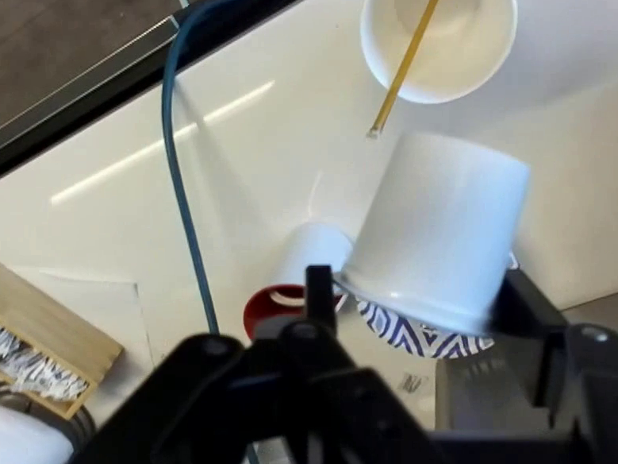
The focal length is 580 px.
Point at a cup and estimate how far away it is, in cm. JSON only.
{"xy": [424, 268], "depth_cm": 16.0}
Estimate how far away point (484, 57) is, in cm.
35.4
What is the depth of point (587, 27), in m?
0.418
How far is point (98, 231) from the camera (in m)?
0.601
